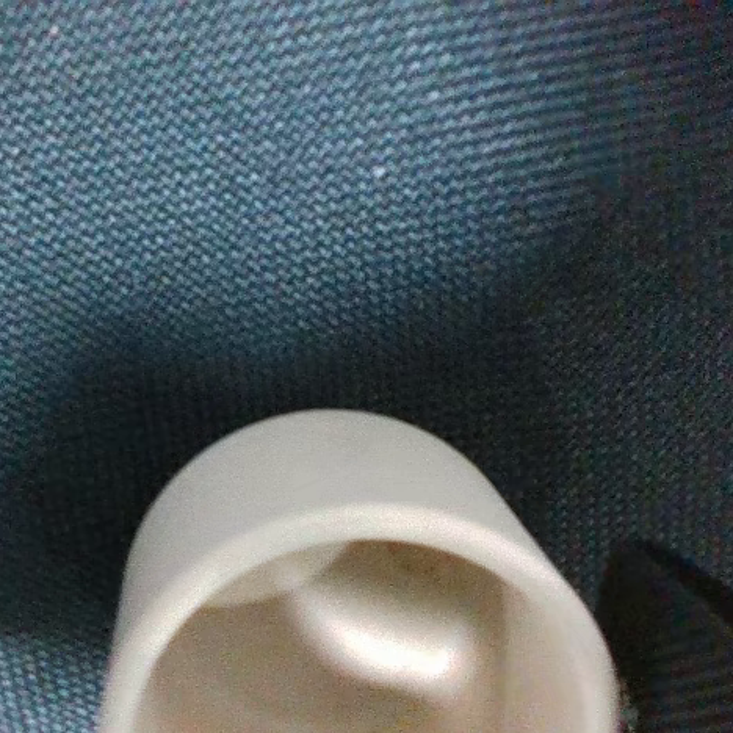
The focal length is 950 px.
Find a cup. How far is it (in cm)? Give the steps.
Pixel: (260, 501)
Edges: (124, 581), (564, 581)
Size in pixels = 564 - 124 = 440 px
Physical size ≈ 4.9 cm
Depth = focal length × physical size / size in pixels = 950 × 4.9 / 440 = 10.6 cm
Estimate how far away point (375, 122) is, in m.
0.12
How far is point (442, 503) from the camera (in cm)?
9.8
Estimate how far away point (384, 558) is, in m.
0.14
